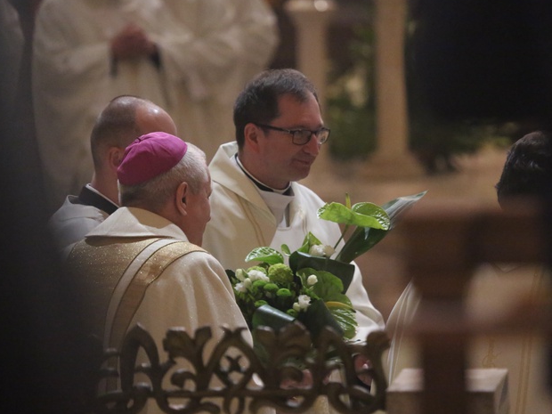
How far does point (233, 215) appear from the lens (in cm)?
916

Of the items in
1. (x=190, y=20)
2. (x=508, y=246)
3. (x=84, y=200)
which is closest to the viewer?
(x=508, y=246)

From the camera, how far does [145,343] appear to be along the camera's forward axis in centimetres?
499

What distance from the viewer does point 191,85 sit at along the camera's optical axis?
1580 cm

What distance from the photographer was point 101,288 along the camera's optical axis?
663cm

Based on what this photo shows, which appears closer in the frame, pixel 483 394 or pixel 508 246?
pixel 508 246

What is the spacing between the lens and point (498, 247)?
3.40 meters

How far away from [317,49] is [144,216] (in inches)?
630

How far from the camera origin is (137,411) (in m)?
4.99

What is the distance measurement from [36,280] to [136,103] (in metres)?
4.89

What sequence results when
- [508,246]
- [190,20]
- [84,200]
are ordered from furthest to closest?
1. [190,20]
2. [84,200]
3. [508,246]

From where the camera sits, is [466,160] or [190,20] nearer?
[190,20]

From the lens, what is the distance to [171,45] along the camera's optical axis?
51.4ft

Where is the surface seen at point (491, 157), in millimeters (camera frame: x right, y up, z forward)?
(2494, 576, 24607)

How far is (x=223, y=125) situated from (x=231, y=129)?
8 cm

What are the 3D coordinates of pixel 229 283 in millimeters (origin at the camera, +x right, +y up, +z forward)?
(-147, -241, 6714)

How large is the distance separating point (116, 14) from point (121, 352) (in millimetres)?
10643

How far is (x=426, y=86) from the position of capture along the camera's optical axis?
11.0 feet

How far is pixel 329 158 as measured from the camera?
78.1ft

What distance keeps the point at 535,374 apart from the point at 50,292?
3.07 m

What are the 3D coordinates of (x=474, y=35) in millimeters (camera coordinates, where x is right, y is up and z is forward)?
(314, 271, 3365)

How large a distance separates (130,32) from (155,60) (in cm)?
54

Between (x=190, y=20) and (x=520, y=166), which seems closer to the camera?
(x=520, y=166)
